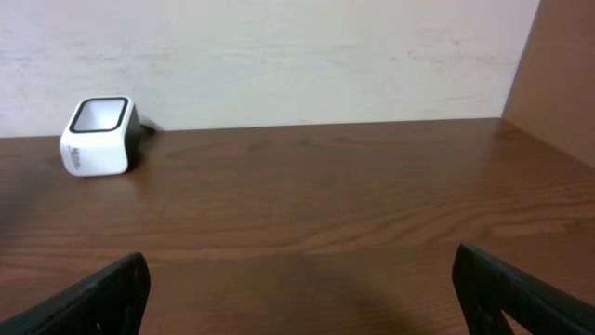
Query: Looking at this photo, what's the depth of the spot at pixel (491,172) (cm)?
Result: 46.8 centimetres
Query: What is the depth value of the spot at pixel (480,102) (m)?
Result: 0.646 metres
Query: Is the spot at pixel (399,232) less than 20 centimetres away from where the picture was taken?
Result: no
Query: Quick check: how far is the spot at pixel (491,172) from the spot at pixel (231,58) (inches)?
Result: 18.7 inches
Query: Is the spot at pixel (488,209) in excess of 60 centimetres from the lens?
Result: no
